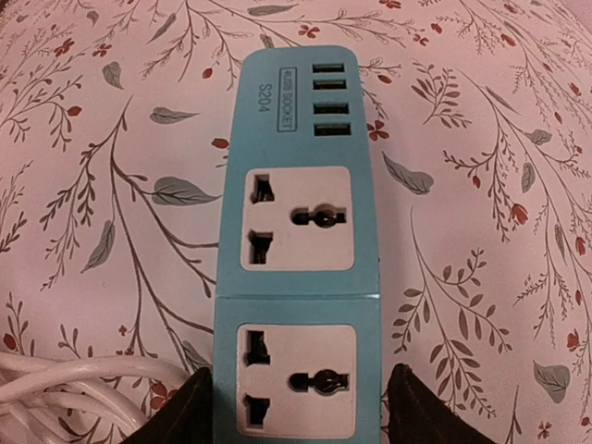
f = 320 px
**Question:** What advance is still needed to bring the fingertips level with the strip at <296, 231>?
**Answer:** 22 millimetres

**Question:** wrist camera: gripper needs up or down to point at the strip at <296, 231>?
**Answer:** up

